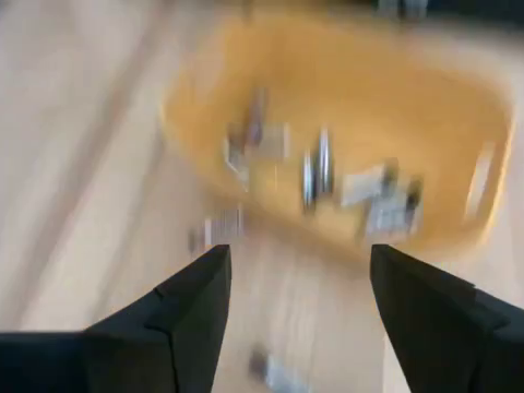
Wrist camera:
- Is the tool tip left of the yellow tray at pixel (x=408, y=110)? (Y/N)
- Y.
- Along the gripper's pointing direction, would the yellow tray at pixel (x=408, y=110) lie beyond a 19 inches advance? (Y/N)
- N.
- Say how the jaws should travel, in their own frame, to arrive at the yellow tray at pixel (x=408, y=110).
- 4.0 inches right / 0.9 inches up / 7.7 inches forward.
